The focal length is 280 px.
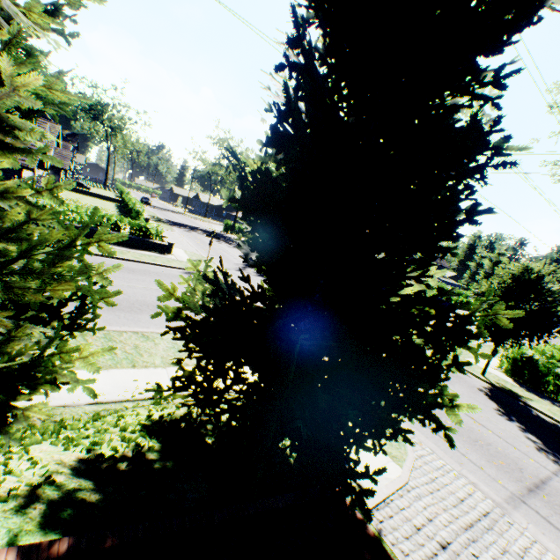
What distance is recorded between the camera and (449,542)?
4906mm

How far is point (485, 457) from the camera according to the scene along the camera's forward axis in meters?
7.77

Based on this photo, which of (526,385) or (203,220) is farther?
(203,220)

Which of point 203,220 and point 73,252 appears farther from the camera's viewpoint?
point 203,220

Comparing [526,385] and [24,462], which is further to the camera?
[526,385]

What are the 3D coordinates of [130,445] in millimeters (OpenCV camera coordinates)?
(-2429, 2674, 4577)

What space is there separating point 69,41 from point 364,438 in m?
5.39

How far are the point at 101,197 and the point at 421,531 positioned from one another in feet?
173

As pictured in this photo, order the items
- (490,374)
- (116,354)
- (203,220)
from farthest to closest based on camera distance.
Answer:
(203,220) → (490,374) → (116,354)

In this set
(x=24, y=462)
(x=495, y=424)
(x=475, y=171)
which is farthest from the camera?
(x=495, y=424)

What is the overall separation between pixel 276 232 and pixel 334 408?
2.56 metres

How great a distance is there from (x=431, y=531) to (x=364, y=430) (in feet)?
11.8

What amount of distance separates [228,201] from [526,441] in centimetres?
1220

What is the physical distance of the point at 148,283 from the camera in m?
13.2

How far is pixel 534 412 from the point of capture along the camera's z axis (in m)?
12.2

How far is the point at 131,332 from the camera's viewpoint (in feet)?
27.4

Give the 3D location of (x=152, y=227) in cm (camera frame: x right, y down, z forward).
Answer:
(-898, -370, 1978)

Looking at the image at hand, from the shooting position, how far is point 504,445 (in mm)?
8736

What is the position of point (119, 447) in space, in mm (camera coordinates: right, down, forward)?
(-2550, 2649, 4463)

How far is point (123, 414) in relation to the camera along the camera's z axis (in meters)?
5.32

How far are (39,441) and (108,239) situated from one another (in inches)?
137

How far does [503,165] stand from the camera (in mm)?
2771

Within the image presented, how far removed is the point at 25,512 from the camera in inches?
117
